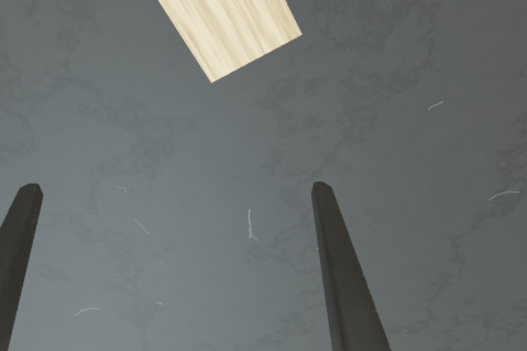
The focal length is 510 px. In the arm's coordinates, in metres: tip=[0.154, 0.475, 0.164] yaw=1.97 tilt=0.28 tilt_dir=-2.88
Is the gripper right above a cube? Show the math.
Cube: pixel (226, 9)
Spot straight below the gripper: (181, 52)
Gap right in the picture ≈ 0.016 m
Gap up in the picture ≈ 0.030 m
Picture right, in the arm's axes = (cos(yaw), sin(yaw)) = (cos(1.97), sin(1.97)) = (-0.389, 0.921)
Picture up, in the arm's axes = (-sin(yaw), cos(yaw)) = (-0.921, -0.389)
Move = gap right × picture right + gap up × picture up = 0.016 × (-0.389, 0.921) + 0.030 × (-0.921, -0.389) = (-0.034, 0.003) m
New position = tip + move = (0.154, 0.475) + (-0.034, 0.003) = (0.120, 0.478) m
Distance to move = √((-0.034)² + 0.003²) = 0.034 m
Lined up (within 0.02 m)? 0.034 ≥ 0.02, so no
